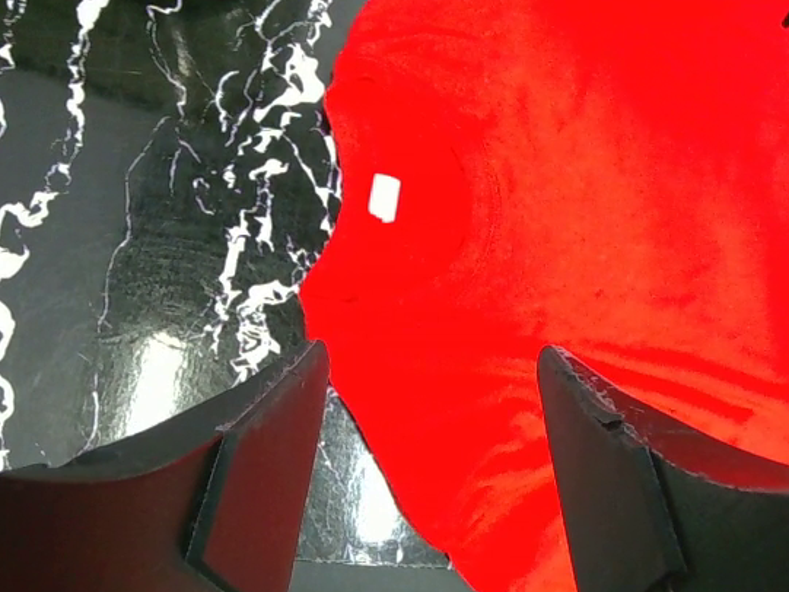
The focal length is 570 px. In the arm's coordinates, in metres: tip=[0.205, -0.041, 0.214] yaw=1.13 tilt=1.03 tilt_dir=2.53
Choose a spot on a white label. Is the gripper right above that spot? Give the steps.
White label: at (387, 197)
Where the gripper would land: (339, 363)
Offset right in the image ≈ 0.026 m
Offset up in the image ≈ 0.106 m
Image right, in the arm's axes = (cos(yaw), sin(yaw)) = (cos(1.13), sin(1.13)) = (0.427, 0.904)
Image up, in the arm's axes = (-sin(yaw), cos(yaw)) = (-0.904, 0.427)
Move = offset right × image right + offset up × image up = 0.026 × (0.427, 0.904) + 0.106 × (-0.904, 0.427) = (-0.085, 0.069) m
New position = tip + move = (0.205, -0.041) + (-0.085, 0.069) = (0.120, 0.028) m
Distance to move = √((-0.085)² + 0.069²) = 0.109 m
Lined up (within 0.02 m)? 0.109 ≥ 0.02, so no
